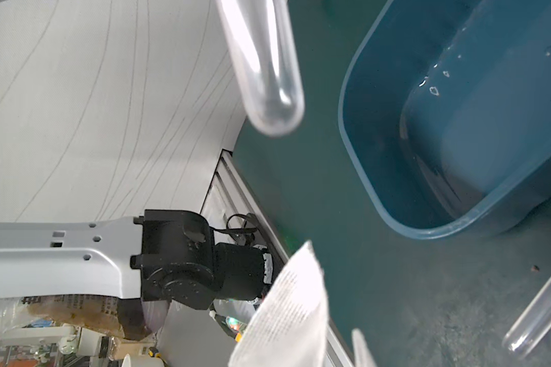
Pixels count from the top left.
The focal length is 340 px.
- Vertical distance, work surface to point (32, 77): 0.288 m
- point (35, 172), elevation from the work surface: 0.263 m
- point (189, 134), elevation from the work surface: 0.069 m
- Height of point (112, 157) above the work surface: 0.171 m
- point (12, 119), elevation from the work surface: 0.300 m
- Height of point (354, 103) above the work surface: 0.059 m
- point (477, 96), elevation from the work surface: 0.000 m
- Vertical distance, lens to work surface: 0.220 m
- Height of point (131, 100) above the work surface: 0.167 m
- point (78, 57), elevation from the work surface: 0.243 m
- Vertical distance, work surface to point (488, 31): 0.000 m
